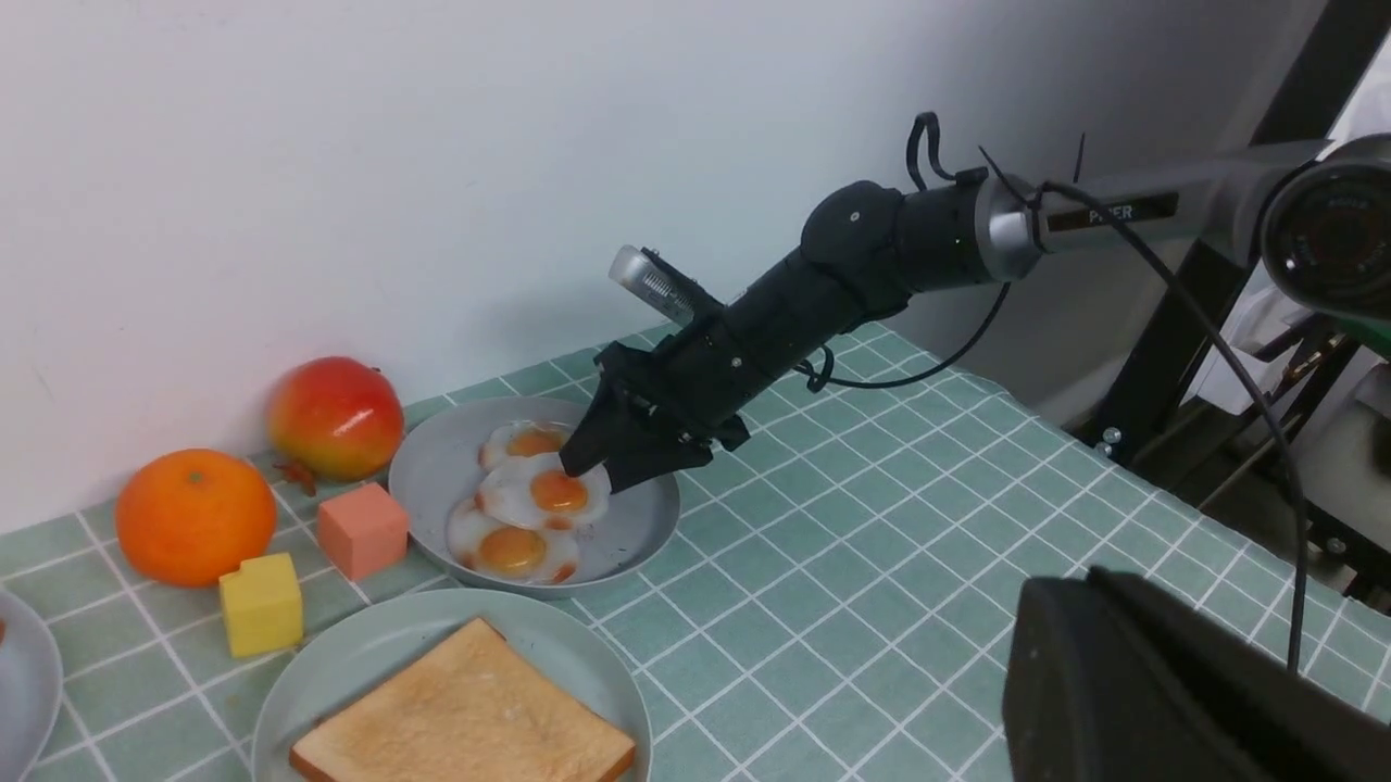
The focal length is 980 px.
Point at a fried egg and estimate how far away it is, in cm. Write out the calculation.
Pixel: (534, 497)
Endpoints: (479, 486), (609, 495)
Size in pixels = sqrt((609 - 479)^2 + (495 - 486)^2) = 130 px
True size: about 8.4 cm
Distance from the camera = focal length * true size / size in pixels = 980 * 8.4 / 130 = 63.3 cm
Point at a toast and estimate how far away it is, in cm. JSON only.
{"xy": [465, 718], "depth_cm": 48.3}
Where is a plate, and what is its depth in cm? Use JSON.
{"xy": [393, 631], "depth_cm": 53.1}
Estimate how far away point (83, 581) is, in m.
0.52
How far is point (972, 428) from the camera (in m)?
0.86
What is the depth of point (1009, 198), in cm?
50.5
